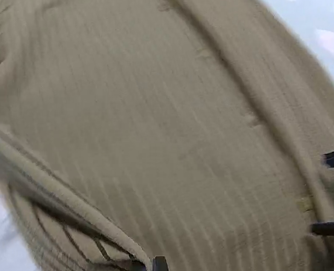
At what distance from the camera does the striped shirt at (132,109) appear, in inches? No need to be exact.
12 inches

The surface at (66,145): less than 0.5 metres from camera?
yep

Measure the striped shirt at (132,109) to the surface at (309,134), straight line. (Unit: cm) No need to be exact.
20 centimetres

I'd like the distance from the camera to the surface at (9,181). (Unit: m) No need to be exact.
0.25 metres

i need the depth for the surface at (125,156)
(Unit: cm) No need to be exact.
28 centimetres

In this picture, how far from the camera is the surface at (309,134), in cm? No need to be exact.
34 centimetres

